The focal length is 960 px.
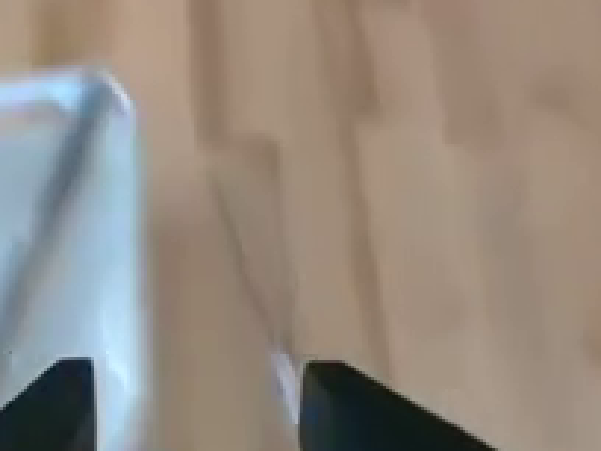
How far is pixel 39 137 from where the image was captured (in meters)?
0.490

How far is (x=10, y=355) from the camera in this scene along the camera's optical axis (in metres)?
0.477

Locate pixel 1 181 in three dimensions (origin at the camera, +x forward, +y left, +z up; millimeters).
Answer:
(506, 165, 24)

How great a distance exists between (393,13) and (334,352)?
0.202 metres

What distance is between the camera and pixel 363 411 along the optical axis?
0.093 m

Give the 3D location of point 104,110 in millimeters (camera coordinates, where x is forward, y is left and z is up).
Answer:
(458, 96, 56)

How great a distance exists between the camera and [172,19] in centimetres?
57.3

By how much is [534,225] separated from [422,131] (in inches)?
2.97

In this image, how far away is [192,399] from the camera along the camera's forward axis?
0.468 meters

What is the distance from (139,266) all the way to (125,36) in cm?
18.1

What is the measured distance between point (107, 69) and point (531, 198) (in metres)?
0.247

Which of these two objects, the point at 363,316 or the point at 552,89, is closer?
the point at 363,316

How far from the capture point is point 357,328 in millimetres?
479

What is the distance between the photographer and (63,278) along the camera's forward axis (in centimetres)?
49.6

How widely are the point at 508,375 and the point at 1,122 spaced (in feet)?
0.911

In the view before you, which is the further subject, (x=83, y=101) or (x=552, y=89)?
(x=552, y=89)

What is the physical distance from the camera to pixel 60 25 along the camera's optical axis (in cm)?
58.0

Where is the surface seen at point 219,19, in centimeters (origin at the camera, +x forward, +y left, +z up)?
(56.9, 5.0, 12.2)

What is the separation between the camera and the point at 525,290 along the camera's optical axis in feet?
1.577

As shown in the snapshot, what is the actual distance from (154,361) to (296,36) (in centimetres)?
20.8
